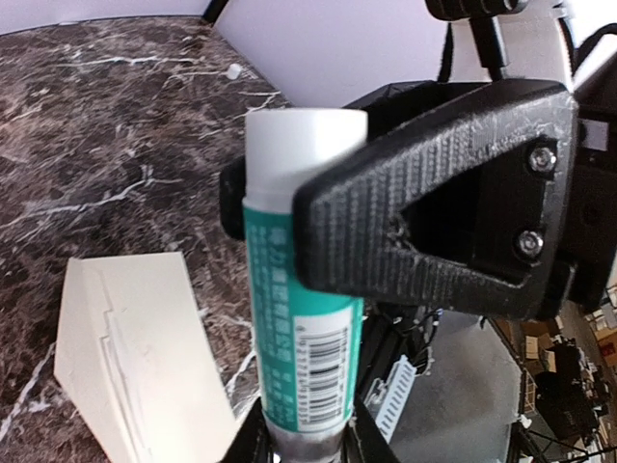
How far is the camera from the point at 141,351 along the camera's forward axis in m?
0.267

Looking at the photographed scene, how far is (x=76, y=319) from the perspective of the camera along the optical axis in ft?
0.775

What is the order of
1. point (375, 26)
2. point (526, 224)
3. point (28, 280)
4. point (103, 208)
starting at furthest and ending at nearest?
1. point (375, 26)
2. point (103, 208)
3. point (28, 280)
4. point (526, 224)

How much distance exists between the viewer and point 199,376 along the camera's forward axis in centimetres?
28.8

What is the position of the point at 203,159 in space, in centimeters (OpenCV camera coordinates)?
(-13.4, -10.1, 43.9)

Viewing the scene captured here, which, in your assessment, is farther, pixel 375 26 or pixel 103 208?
pixel 375 26

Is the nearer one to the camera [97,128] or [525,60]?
[525,60]

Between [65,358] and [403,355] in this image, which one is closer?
[65,358]

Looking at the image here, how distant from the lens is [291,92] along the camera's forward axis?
72.4 centimetres

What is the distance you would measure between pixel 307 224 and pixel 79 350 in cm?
27.2

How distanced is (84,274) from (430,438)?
515 mm

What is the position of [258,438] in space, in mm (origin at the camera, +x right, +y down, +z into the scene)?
(-10, 49, 68)

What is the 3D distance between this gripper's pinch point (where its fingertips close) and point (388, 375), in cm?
39.6

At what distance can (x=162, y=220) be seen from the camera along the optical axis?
0.355 metres

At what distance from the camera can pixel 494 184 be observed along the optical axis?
0.066m

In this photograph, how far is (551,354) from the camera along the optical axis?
2573mm

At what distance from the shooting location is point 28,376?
7.59 inches

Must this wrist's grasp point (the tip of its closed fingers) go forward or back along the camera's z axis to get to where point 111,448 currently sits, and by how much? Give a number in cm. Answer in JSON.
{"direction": "forward", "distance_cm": 11.0}

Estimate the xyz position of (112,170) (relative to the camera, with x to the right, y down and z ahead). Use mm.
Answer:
(-221, -74, 342)

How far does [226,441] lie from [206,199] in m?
0.283

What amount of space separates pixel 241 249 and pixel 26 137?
0.305 metres

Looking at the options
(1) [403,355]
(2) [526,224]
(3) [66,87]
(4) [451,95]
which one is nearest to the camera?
(2) [526,224]

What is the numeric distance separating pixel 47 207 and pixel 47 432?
0.711 ft

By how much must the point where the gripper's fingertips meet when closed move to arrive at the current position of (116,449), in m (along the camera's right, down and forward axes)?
(-0.156, 0.126, 0.112)

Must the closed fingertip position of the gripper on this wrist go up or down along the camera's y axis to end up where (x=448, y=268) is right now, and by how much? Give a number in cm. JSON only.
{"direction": "up", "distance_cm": 4.7}

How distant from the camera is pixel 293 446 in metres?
0.068

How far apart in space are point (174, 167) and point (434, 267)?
402 millimetres
